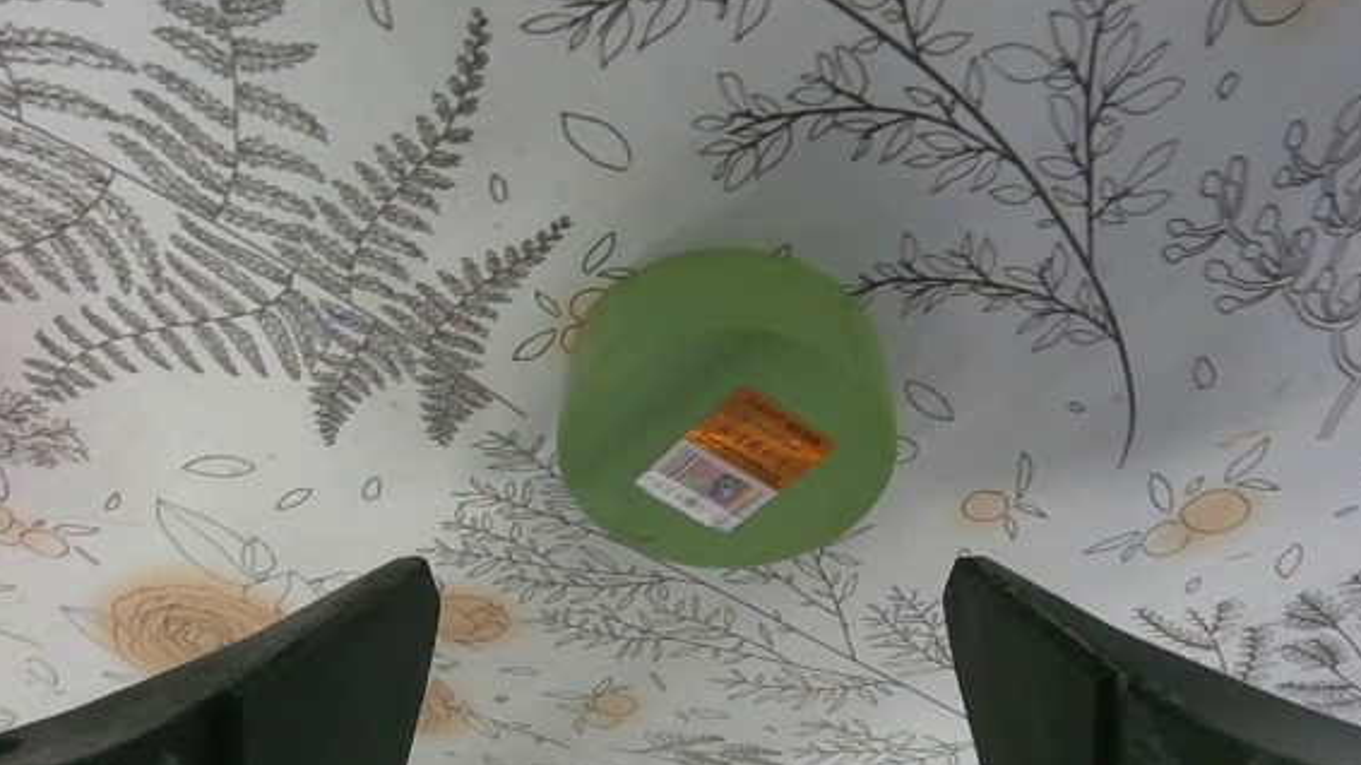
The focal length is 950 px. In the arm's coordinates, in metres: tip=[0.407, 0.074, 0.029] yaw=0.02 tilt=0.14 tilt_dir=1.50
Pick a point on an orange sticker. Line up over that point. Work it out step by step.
Orange sticker: pixel (737, 458)
Where the gripper would land: (683, 561)
Error right in the image ≈ 0.007 m
Error up in the image ≈ 0.024 m
Image right, in the arm's axes = (cos(yaw), sin(yaw)) = (cos(0.02), sin(0.02)) = (1.000, 0.020)
Image up, in the arm's axes = (-sin(yaw), cos(yaw)) = (-0.020, 1.000)
Move = error right · image right + error up · image up = 0.007 · (1.000, 0.020) + 0.024 · (-0.020, 1.000) = (0.007, 0.024) m
Target = tip + move = (0.407, 0.074) + (0.007, 0.024) = (0.414, 0.098) m
Distance to move = √(0.007² + 0.024²) = 0.025 m
Lined up before moving (within 0.02 m)? 0.025 ≥ 0.02, so no
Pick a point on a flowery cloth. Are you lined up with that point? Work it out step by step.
Flowery cloth: pixel (205, 162)
Where the gripper would land: (683, 561)
Error right in the image ≈ -0.062 m
Error up in the image ≈ 0.062 m
Image right, in the arm's axes = (cos(yaw), sin(yaw)) = (cos(0.02), sin(0.02)) = (1.000, 0.020)
Image up, in the arm's axes = (-sin(yaw), cos(yaw)) = (-0.020, 1.000)
Move = error right · image right + error up · image up = -0.062 · (1.000, 0.020) + 0.062 · (-0.020, 1.000) = (-0.063, 0.061) m
Target = tip + move = (0.407, 0.074) + (-0.063, 0.061) = (0.344, 0.135) m
Distance to move = √((-0.063)² + 0.061²) = 0.088 m
Lined up (within 0.02 m)? 0.088 ≥ 0.02, so no
